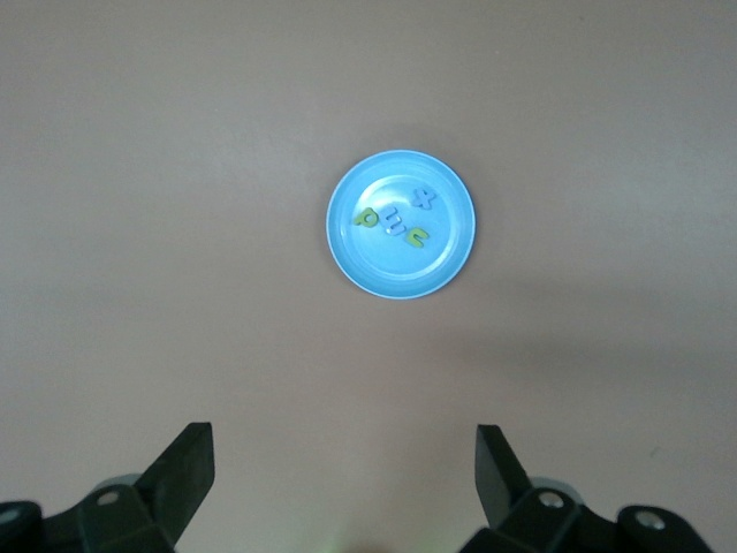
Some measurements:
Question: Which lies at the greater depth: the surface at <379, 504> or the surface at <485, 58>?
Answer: The surface at <379, 504>

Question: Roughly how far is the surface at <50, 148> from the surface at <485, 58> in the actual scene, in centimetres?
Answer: 62.8 cm

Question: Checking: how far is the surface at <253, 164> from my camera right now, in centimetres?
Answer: 62.5 cm

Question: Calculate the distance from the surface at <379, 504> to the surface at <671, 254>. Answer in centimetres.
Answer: 55.3 cm

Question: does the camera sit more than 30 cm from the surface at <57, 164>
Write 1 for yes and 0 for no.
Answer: 1

